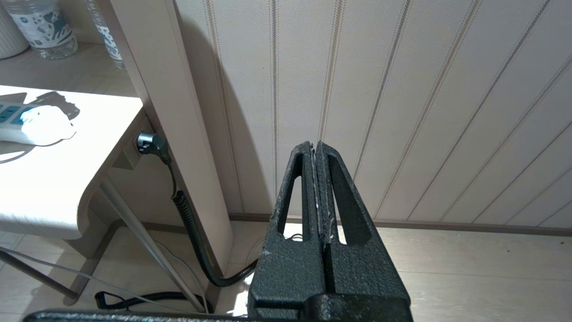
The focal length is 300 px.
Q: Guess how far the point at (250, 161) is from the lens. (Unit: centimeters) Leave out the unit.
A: 92.0
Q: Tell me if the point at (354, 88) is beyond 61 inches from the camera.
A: No
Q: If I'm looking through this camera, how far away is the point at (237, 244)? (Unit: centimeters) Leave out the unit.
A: 112.9
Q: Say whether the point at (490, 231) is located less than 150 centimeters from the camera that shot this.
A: Yes
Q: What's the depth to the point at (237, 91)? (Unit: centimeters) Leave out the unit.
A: 71.2
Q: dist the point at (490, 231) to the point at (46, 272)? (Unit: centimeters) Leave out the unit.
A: 160.9
